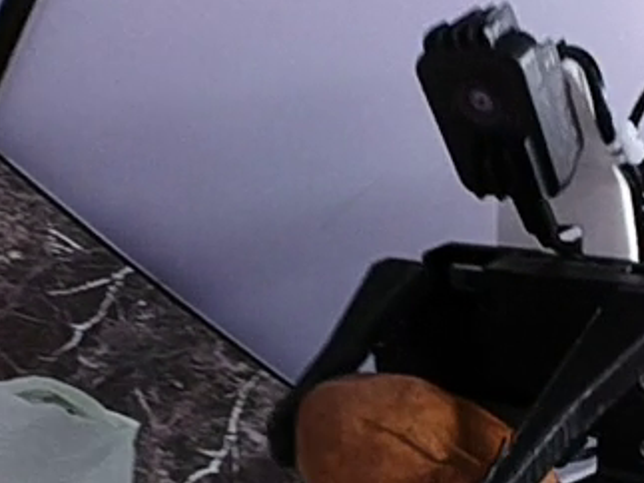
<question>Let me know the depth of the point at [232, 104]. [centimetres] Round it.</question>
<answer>It's about 70 cm away.</answer>
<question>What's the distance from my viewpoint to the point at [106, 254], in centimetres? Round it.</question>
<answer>Somewhere near 70 cm.</answer>
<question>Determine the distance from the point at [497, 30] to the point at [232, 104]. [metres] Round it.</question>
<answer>~0.56 m</answer>
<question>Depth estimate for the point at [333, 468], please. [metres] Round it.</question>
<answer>About 0.15 m.</answer>
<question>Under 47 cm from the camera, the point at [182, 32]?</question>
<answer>no</answer>
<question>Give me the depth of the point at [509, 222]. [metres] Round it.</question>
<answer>Close to 0.21 m.</answer>
